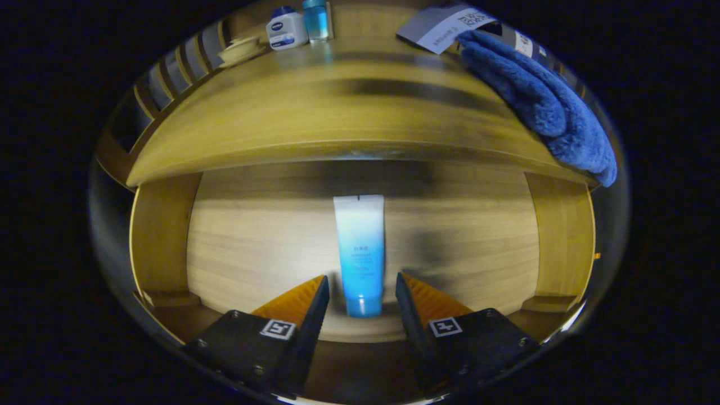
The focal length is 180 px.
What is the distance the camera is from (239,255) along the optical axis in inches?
6.67

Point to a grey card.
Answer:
(444, 25)

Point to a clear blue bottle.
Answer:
(316, 19)

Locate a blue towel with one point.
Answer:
(540, 101)

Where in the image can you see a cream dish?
(242,49)

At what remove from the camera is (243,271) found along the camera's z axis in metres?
0.17

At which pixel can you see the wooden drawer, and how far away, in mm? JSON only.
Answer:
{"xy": [236, 248], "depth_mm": 171}

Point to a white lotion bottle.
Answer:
(286, 29)
